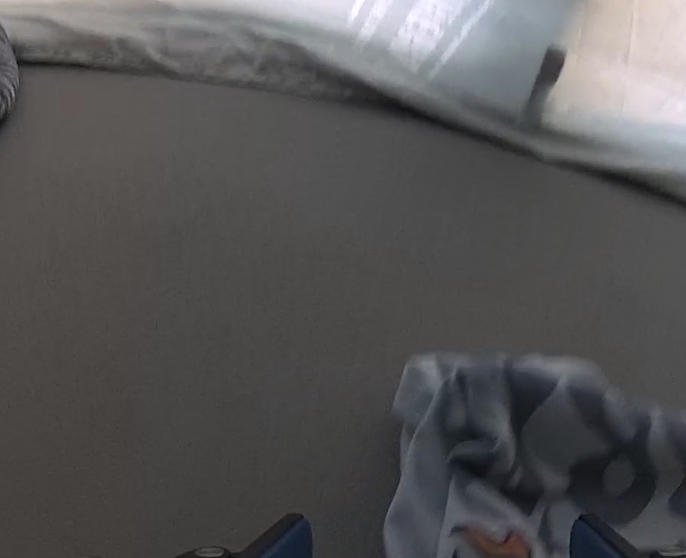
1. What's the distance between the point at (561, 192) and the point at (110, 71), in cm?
37.9 centimetres
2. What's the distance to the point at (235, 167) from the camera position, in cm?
35.9 centimetres
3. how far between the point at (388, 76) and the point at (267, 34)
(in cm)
10.4 centimetres
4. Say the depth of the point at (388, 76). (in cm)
42.9 centimetres
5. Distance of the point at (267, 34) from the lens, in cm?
43.5 centimetres
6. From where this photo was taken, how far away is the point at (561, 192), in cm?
38.8 centimetres
